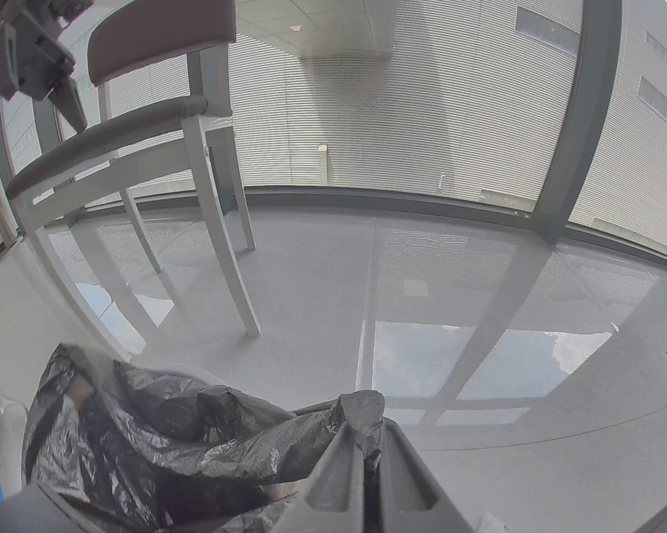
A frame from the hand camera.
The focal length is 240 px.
nearest to cam (the point at (489, 436)|the point at (363, 156)):
the point at (489, 436)
the point at (574, 215) depth from viewpoint:
77.8cm
the point at (444, 359) camera distance:
40.0cm
the point at (412, 294) distance to camera:
55.5cm
camera-to-point at (353, 232) distance:
81.6cm
camera depth of the point at (413, 222):
86.9cm
